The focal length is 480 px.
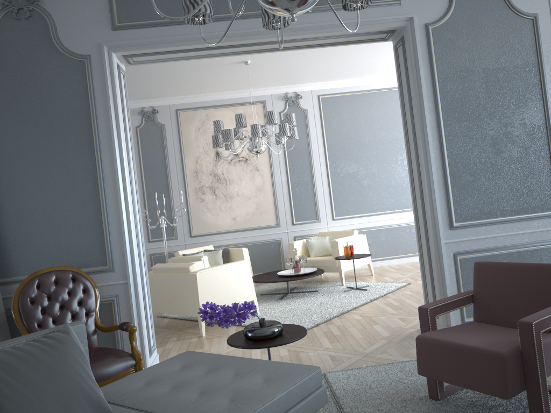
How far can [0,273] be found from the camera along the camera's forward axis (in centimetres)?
309

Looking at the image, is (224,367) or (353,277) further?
(353,277)

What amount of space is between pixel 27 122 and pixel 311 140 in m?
4.38

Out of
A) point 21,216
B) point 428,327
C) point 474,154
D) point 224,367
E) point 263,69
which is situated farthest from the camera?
point 263,69

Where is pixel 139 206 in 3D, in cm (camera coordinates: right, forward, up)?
(-97, 339, -6)

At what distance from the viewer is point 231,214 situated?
22.4 feet

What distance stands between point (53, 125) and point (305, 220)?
4.28 m

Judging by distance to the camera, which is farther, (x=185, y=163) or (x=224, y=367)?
(x=185, y=163)

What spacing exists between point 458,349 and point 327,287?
3.66 metres

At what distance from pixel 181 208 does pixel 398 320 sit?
3385 mm

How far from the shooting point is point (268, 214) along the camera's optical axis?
22.5 ft

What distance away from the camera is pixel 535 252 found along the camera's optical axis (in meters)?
3.33

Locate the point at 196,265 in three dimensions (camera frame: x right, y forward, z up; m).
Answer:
(-0.71, 4.30, -0.61)

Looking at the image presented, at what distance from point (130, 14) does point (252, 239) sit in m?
4.12

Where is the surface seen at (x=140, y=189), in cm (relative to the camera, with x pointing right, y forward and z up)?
(-191, 675, 13)

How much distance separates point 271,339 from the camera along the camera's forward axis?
7.68 ft

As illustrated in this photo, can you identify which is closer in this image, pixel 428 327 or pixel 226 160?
pixel 428 327

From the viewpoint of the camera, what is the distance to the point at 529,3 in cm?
337

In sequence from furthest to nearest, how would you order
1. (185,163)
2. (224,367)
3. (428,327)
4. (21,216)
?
(185,163) → (21,216) → (428,327) → (224,367)

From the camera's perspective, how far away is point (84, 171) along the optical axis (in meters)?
3.14

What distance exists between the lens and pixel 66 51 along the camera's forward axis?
124 inches

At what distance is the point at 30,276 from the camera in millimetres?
2824

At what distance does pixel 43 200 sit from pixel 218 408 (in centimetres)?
209
